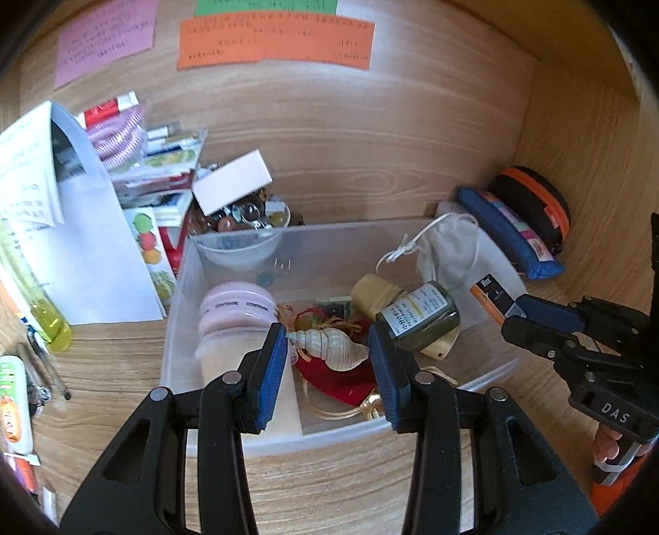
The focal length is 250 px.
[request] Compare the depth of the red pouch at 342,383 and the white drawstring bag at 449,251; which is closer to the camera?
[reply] The red pouch
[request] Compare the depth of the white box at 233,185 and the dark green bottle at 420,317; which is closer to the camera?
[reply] The dark green bottle
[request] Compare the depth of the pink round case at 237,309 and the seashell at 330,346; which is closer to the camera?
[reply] The seashell
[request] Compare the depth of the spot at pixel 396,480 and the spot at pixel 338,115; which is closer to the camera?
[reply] The spot at pixel 396,480
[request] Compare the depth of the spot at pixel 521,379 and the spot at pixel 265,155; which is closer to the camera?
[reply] The spot at pixel 521,379
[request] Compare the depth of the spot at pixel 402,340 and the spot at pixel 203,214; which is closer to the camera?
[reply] The spot at pixel 402,340
